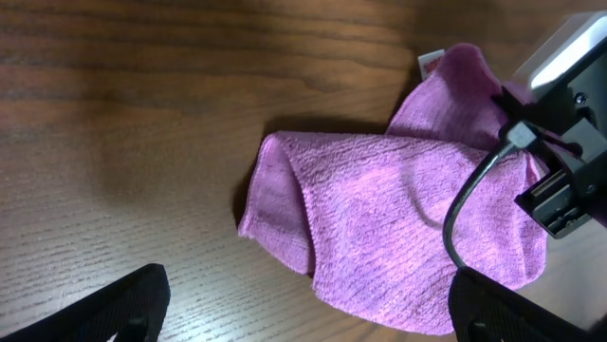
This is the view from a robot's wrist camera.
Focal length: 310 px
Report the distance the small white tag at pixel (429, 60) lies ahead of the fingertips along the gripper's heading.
19.1 centimeters
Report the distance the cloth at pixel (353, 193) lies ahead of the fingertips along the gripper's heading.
9.0 centimeters
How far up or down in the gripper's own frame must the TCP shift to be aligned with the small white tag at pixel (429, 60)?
4.4 centimeters up
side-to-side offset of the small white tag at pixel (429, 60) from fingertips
10.0 centimeters to the right
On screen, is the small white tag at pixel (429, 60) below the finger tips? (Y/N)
N
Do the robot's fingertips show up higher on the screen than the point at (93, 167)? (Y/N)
N
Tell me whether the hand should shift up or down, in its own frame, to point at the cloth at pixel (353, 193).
down
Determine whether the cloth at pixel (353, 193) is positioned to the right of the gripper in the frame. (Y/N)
Y
